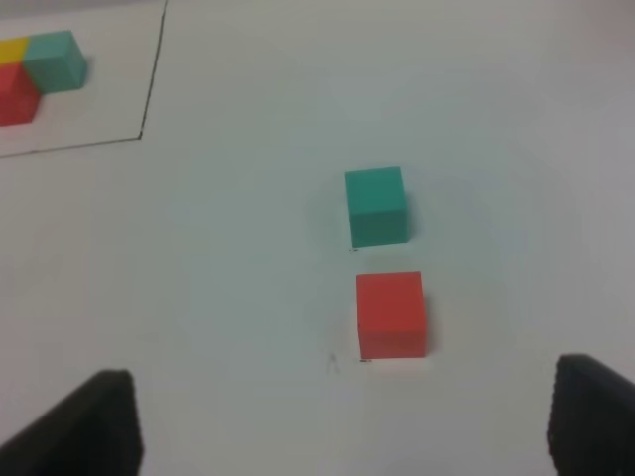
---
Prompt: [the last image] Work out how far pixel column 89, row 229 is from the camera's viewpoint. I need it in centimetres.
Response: The depth is 46.1 cm.

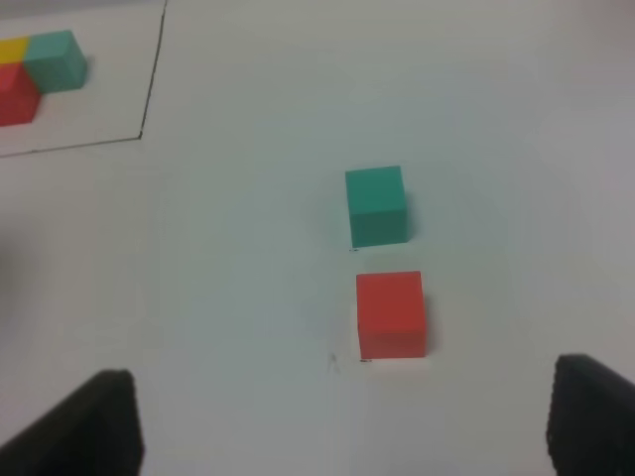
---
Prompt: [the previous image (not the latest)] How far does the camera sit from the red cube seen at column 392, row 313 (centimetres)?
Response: Estimated at 34.2 cm.

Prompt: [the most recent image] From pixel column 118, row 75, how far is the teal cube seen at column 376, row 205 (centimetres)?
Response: That's roughly 32.7 cm.

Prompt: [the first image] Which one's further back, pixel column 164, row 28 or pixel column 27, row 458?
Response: The farther one is pixel column 164, row 28.

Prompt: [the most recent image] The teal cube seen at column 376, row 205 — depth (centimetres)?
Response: The teal cube seen at column 376, row 205 sits about 39.3 cm away.

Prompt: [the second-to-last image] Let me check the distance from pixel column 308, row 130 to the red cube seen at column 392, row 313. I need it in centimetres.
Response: Around 21.5 cm.

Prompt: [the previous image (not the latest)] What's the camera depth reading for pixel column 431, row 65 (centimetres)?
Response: Pixel column 431, row 65 sits about 53.4 cm away.

